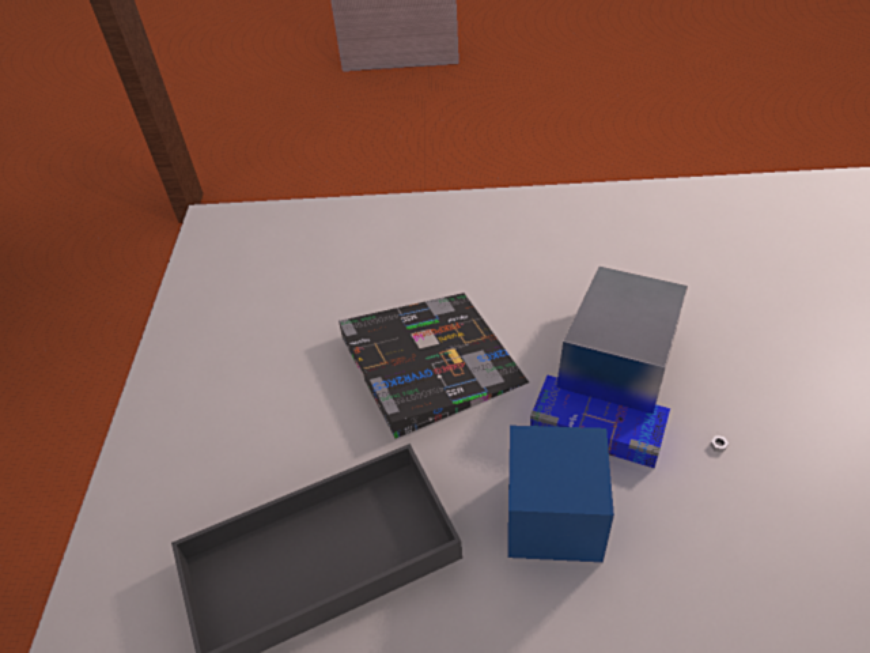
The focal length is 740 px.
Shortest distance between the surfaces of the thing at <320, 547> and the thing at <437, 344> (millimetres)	23
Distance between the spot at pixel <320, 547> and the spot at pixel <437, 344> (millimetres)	178
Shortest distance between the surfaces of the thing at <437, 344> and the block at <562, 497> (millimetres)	63
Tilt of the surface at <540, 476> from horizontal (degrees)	0
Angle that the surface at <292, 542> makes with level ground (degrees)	0
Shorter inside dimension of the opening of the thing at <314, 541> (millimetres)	73
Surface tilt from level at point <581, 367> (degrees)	79
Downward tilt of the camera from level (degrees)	47
